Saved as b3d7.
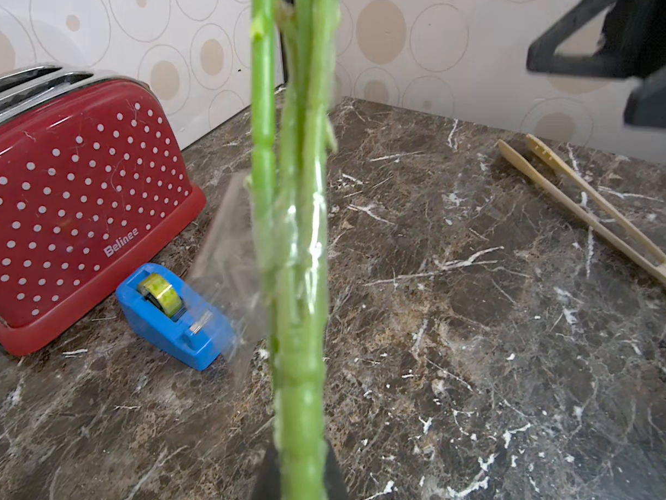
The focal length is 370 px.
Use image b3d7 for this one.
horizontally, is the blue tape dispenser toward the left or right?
left

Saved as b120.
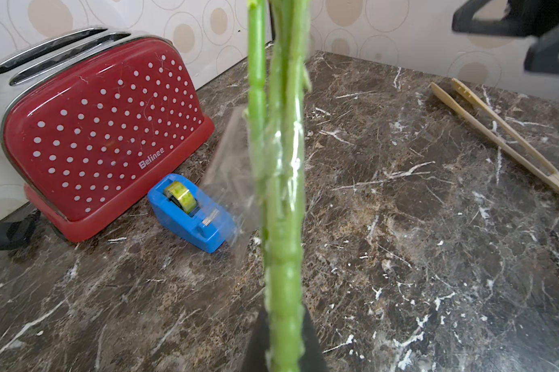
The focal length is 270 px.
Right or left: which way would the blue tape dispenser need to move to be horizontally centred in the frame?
right

